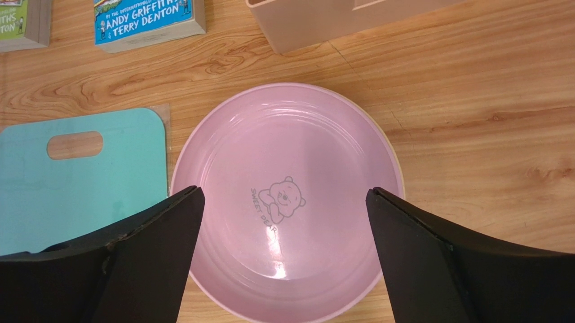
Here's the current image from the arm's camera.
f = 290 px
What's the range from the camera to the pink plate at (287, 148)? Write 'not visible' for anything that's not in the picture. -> 28.4 cm
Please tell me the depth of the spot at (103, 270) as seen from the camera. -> 7.1 cm
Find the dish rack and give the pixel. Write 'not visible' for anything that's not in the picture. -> not visible
